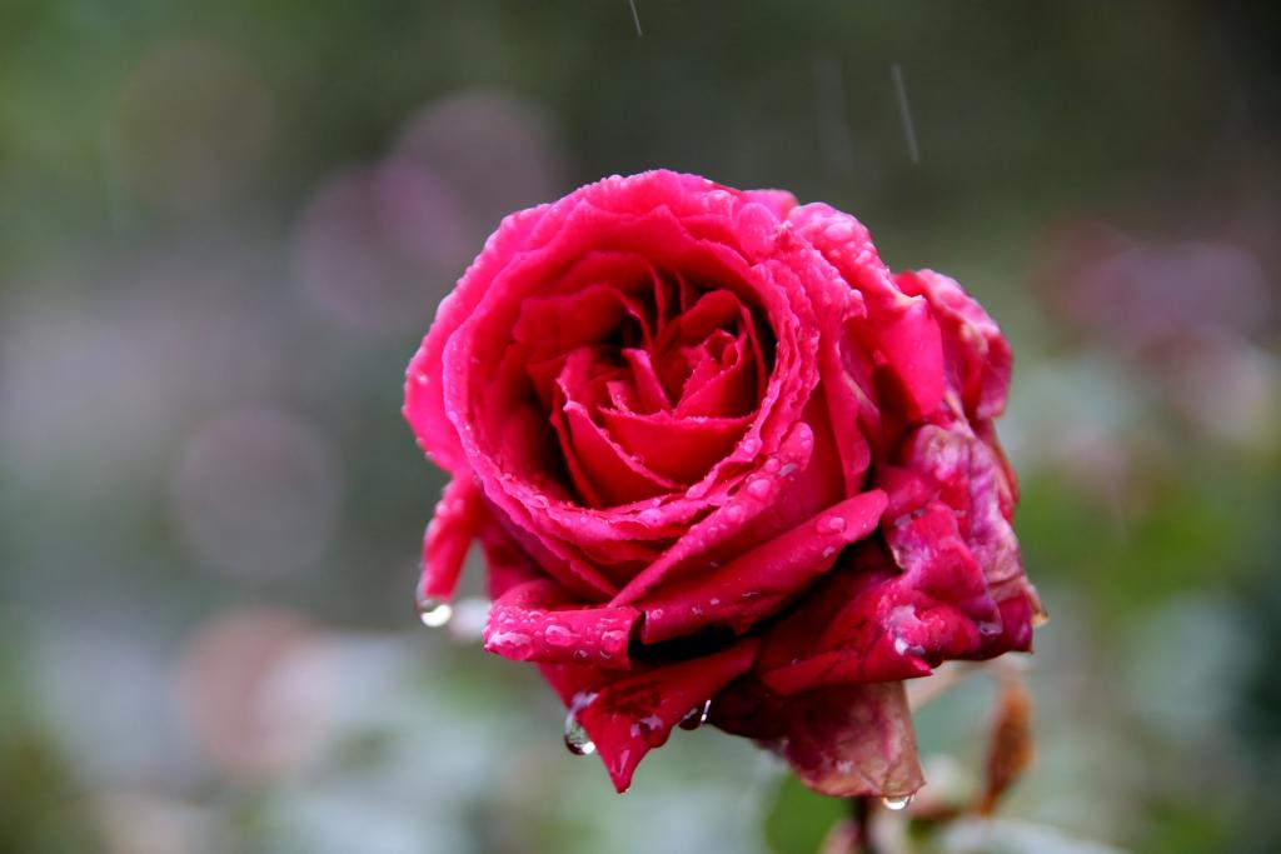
| the red rose - width | 3 inches |
| depth reading for the rose petal at (758,574) | 9 inches |
| depth to the red rose | 9 inches |
